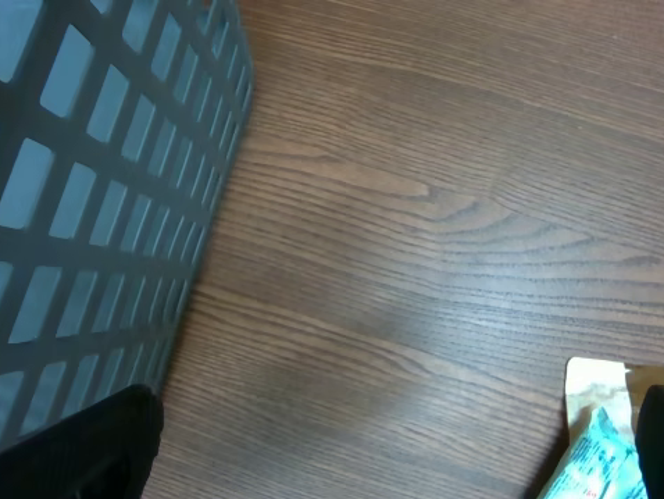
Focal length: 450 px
Input: Up or down, in the image from the gripper's camera, to point the fingers at the teal packet at (599, 474)?
Output: down
Input: State whether the teal packet at (599, 474) appears left or right of the gripper.
Output: right
Input: how far in front of the tool tip is the teal packet at (599, 474), along the approach
(Unit: mm)
Output: 131
